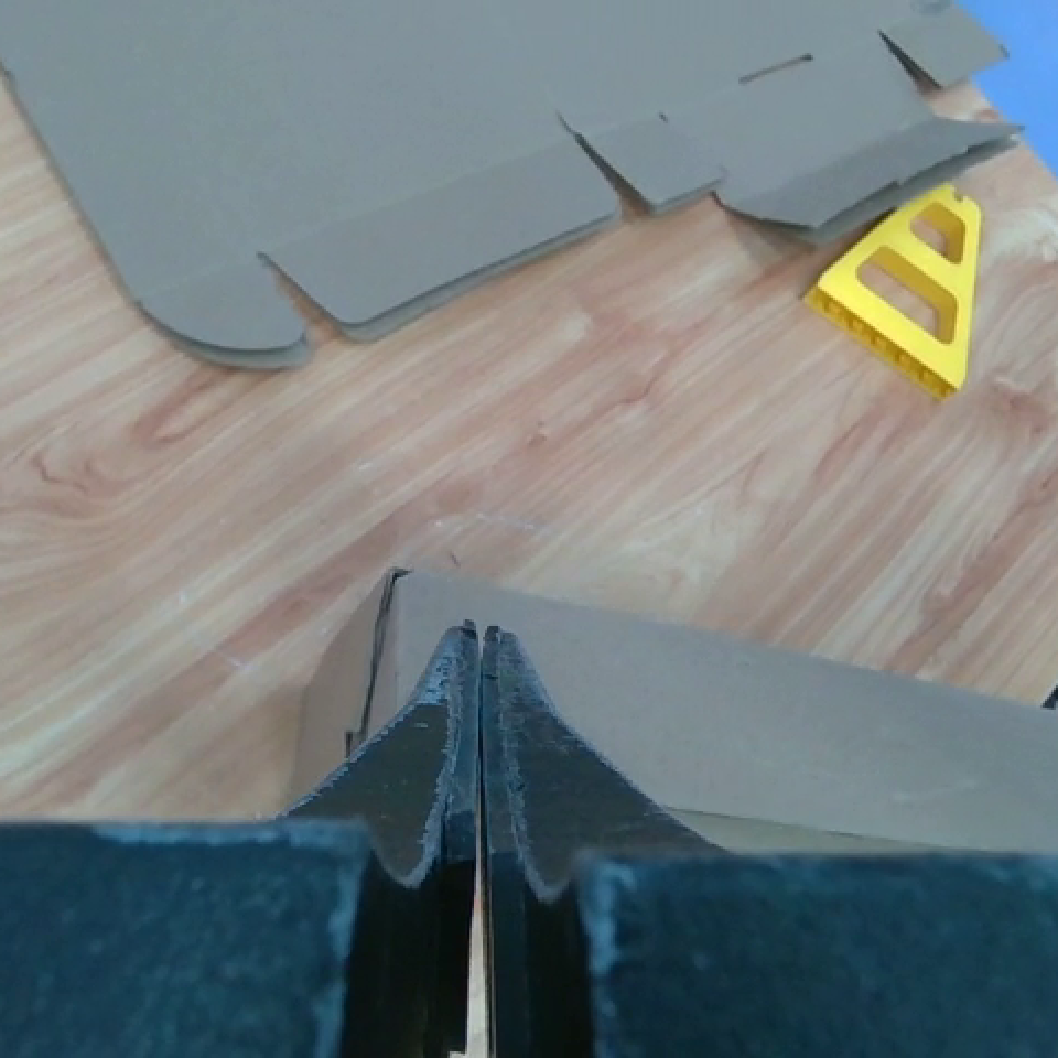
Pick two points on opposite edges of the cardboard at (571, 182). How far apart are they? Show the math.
Actual size ≈ 43.8 cm
Opposite edges: (67, 182), (937, 182)
Size in pixels = 937 − 67 = 870 px
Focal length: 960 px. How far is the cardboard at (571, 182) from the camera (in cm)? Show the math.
Depth = focal length × actual size ÷ size in pixels = 960 × 43.8 ÷ 870 = 48.3 cm
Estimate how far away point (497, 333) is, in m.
0.452
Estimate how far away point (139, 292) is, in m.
0.402
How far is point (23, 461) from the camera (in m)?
0.376
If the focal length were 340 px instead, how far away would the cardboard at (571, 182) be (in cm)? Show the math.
Depth = focal length × actual size ÷ size in pixels = 340 × 43.8 ÷ 870 = 17.1 cm
